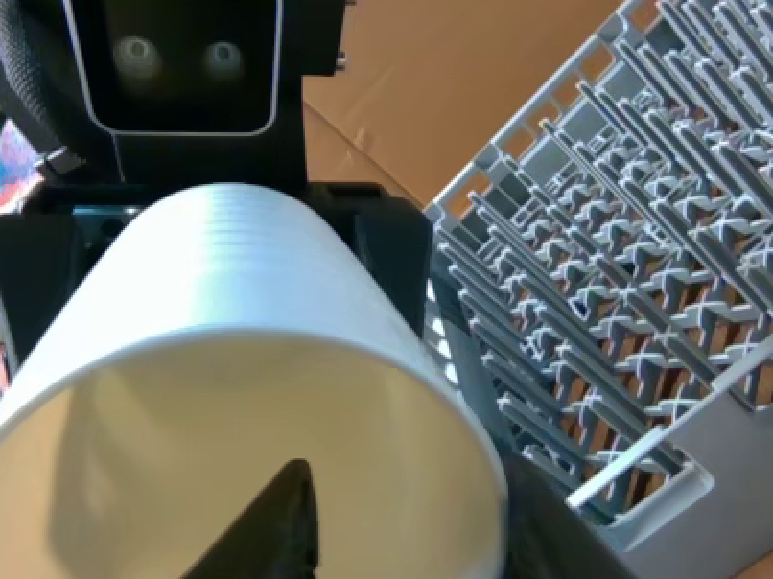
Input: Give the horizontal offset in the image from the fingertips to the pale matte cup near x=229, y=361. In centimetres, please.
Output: 3.1 centimetres left
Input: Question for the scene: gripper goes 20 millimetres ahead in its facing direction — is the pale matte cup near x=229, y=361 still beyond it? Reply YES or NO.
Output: YES
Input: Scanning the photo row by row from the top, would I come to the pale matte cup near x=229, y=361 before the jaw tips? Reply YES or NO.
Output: YES
